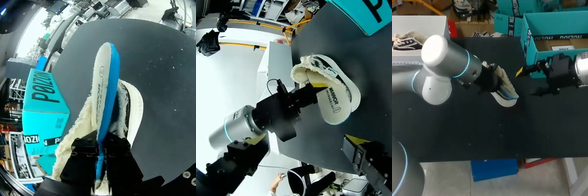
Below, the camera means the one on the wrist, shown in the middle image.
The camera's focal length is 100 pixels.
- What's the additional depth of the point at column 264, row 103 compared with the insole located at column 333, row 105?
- 1.2 inches
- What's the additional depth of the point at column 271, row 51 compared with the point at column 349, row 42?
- 10.6 inches
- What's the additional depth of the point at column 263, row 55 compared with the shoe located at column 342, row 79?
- 65.0 inches
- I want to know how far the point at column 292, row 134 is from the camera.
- 7.8 inches
